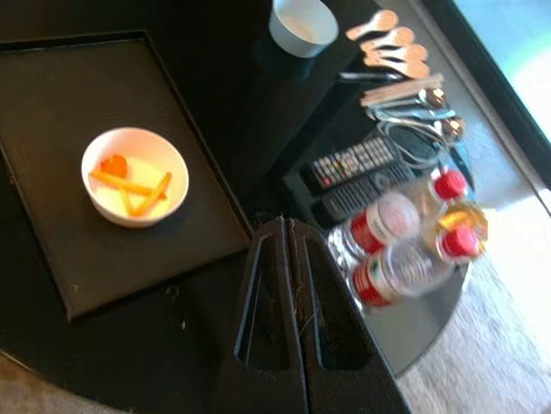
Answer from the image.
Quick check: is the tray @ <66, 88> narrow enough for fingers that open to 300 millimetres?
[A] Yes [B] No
A
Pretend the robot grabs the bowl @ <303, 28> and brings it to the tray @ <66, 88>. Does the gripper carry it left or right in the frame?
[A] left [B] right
A
